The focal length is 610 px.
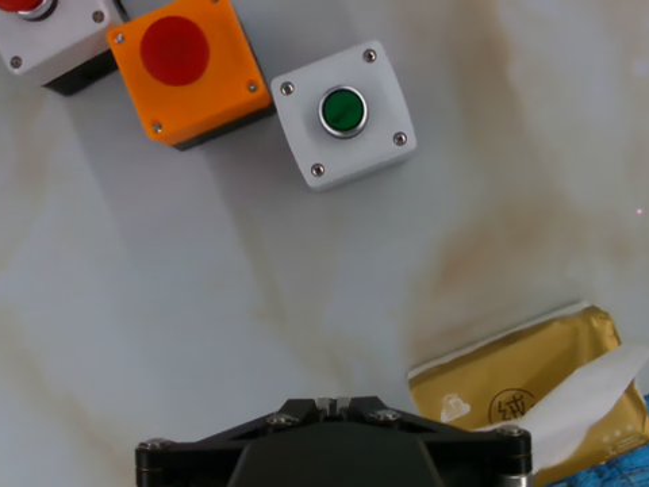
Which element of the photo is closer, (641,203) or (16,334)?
(641,203)

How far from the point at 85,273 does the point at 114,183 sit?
70 mm

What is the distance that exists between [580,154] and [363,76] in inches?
6.87

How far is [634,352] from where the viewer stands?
35.1 cm

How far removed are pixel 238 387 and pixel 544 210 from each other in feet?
0.840

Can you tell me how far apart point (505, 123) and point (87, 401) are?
36.7cm

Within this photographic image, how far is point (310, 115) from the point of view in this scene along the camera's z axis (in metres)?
0.368

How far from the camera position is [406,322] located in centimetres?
44.2

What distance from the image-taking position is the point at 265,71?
0.444 metres

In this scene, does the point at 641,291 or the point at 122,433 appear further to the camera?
the point at 122,433

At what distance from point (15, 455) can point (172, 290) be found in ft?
0.571

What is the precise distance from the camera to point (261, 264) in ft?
1.469

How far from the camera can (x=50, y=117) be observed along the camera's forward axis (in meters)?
0.455

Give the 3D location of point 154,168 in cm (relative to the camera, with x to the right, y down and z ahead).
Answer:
(-12.4, -5.5, 45.1)

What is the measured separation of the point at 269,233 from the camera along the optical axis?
44.7 centimetres

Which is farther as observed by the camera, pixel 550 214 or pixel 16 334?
pixel 16 334

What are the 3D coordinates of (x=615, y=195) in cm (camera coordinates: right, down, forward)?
(20.6, -3.4, 42.9)

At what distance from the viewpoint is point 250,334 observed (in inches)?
17.70

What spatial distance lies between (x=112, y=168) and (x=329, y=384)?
22.4cm

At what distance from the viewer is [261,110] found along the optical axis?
0.418m

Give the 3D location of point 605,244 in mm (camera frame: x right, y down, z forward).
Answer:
(199, 0, 430)
